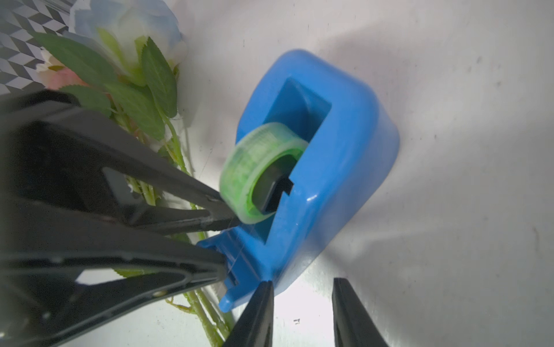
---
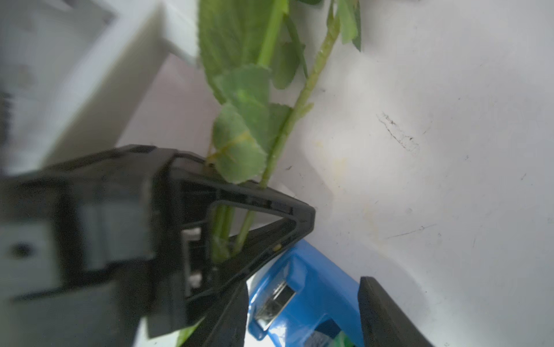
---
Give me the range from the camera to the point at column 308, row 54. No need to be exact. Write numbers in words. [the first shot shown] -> eight centimetres
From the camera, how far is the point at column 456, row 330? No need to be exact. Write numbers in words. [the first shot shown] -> eight centimetres
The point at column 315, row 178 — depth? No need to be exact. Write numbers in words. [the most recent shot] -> fourteen centimetres
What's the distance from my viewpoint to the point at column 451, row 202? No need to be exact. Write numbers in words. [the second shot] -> fourteen centimetres
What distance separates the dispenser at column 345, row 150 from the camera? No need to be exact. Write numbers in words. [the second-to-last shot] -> seven centimetres
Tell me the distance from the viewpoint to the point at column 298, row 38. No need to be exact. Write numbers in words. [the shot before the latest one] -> thirteen centimetres
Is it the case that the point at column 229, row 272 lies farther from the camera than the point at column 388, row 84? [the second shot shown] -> no
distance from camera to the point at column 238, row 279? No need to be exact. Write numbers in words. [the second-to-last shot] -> ten centimetres
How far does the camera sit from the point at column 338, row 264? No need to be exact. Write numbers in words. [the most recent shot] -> fifteen centimetres
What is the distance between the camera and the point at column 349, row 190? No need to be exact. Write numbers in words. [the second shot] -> fourteen centimetres
